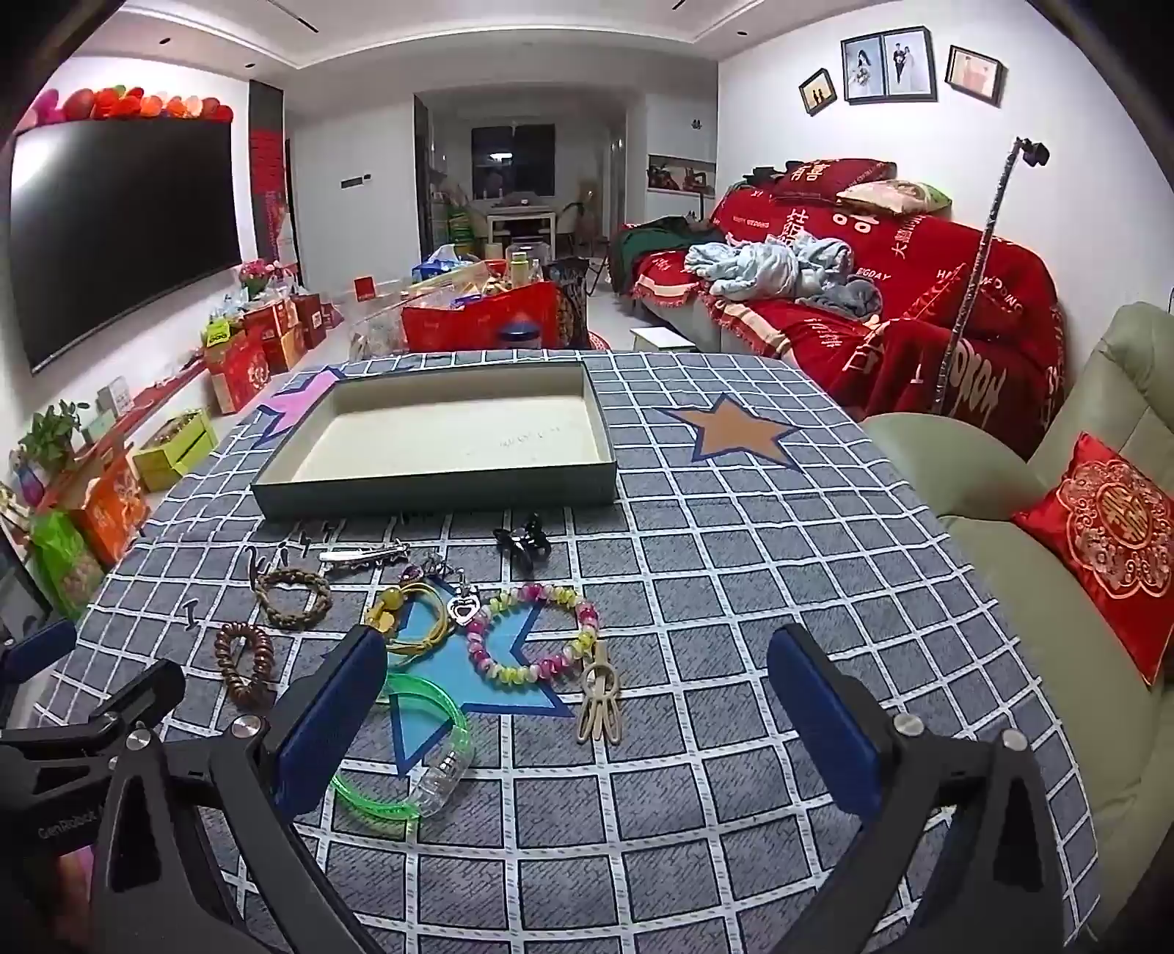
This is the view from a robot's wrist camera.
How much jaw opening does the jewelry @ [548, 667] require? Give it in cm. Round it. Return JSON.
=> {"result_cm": 7}
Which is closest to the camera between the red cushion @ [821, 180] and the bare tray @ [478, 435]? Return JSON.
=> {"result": "bare tray"}
